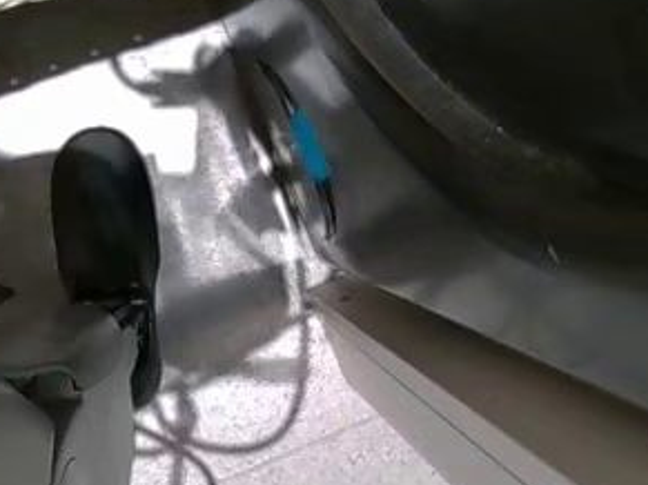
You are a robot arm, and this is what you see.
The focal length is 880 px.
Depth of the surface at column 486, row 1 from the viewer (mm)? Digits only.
212
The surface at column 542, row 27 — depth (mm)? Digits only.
194
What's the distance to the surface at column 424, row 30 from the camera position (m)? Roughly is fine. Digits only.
0.25
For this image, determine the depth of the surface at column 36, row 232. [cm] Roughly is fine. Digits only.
55
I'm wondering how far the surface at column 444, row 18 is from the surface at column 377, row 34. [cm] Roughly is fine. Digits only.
4
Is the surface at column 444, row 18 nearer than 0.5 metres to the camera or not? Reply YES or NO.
YES.
